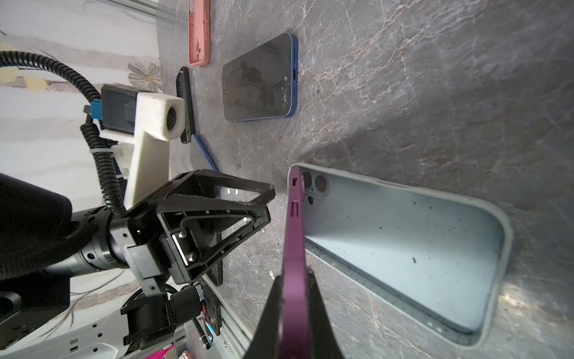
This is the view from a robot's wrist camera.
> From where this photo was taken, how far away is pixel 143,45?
Approximately 65.6 cm.
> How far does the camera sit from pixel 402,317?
Approximately 13.6 cm.
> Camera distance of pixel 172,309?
Approximately 41.8 cm.
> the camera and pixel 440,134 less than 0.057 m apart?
No.
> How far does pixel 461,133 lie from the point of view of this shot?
Approximately 10.4 cm.
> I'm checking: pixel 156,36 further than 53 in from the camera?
No.
